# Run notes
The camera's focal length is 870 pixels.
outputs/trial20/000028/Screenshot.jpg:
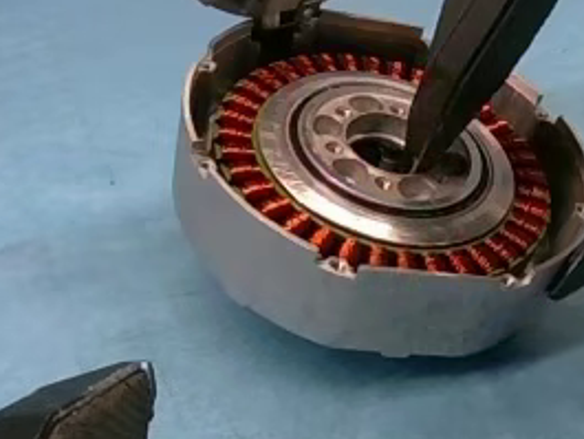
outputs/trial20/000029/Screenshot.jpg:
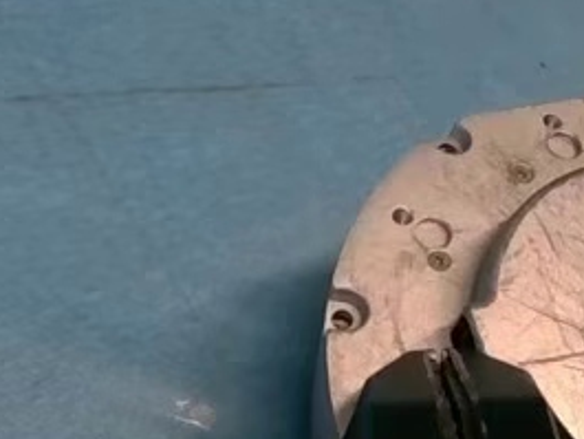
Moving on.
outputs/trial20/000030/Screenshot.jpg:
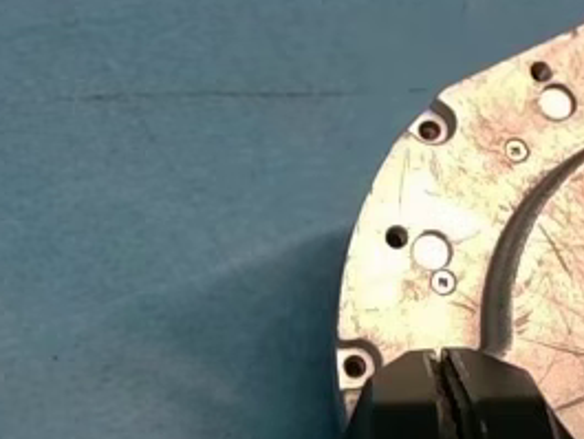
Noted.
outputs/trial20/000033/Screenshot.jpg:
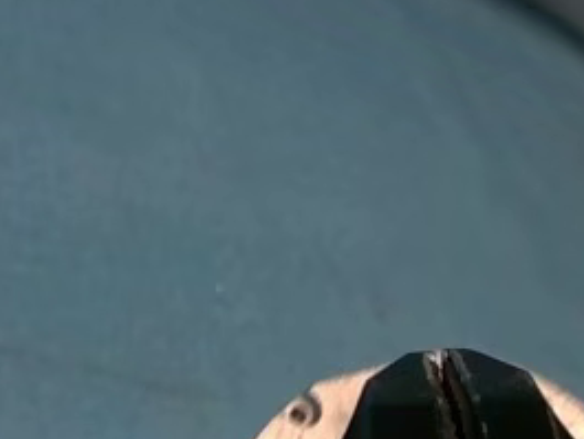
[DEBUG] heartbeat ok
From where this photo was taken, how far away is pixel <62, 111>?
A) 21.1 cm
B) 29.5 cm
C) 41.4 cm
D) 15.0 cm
A) 21.1 cm

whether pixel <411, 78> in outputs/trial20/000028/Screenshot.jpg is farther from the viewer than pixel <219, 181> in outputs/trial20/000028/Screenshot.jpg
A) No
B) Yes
B) Yes

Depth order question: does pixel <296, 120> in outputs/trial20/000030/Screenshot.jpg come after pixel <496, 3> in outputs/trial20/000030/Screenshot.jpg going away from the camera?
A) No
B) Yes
A) No

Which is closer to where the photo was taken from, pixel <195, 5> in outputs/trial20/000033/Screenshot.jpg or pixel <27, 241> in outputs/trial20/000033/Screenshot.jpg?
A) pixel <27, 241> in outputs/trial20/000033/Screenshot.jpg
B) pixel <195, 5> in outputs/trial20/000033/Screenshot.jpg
A) pixel <27, 241> in outputs/trial20/000033/Screenshot.jpg

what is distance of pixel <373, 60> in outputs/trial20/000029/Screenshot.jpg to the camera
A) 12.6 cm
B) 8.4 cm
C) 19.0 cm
C) 19.0 cm

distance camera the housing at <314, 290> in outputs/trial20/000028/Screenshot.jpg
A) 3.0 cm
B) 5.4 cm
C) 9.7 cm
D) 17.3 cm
D) 17.3 cm

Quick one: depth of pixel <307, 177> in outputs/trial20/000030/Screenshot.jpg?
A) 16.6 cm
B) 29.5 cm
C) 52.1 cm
A) 16.6 cm

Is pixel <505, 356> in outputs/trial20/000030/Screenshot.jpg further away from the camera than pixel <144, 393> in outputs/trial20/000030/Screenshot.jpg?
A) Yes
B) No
B) No

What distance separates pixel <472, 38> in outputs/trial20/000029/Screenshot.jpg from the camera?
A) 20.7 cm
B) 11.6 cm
A) 20.7 cm

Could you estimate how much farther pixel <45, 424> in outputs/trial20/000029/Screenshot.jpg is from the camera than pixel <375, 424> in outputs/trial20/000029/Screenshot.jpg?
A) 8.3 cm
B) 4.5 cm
B) 4.5 cm

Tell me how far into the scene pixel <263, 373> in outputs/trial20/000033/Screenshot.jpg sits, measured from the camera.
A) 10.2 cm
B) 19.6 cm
B) 19.6 cm

